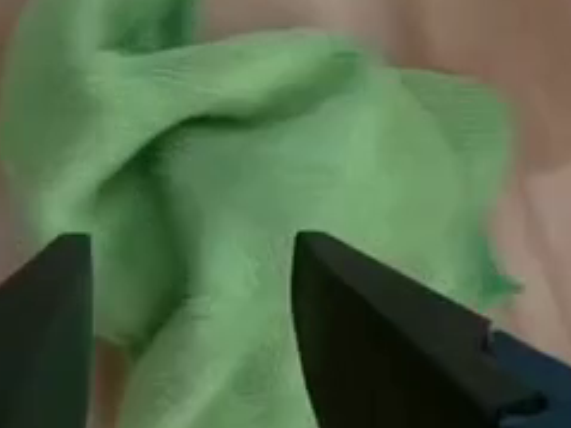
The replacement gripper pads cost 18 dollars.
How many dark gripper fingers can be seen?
Two

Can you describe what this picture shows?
A piece of soft green fabric lies crumpled on a pinkish-beige surface. Two dark gripper fingers reach in from the bottom of the view, and the picture is rather blurry.

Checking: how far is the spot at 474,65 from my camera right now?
about 23.6 cm

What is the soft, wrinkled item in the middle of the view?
It is a green cloth, possibly a towel.

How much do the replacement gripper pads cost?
18 dollars

